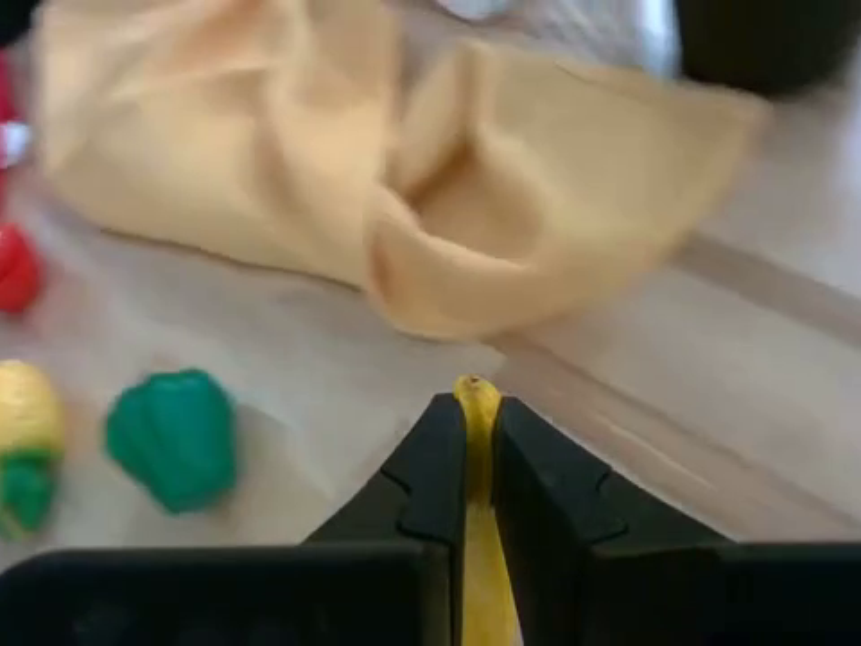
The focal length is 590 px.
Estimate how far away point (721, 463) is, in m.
0.202
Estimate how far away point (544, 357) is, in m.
0.234
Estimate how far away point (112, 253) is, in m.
0.340
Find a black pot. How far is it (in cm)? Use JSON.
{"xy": [763, 45], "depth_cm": 23.6}
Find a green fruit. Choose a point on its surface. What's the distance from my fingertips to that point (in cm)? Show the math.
Where the fingertips would meet: at (490, 420), depth ≈ 10.9 cm
Green fruit: at (173, 440), depth ≈ 21.9 cm
Forward = object depth − fingertip depth = 21.9 − 10.9 = 11.0 cm
Right of the fingertips ≈ -10.8 cm
Down from the fingertips ≈ 2.6 cm
Distance = √(forward² + right² + down²) = √(11.0² + (-10.8)² + 2.6²) = 15.6 cm
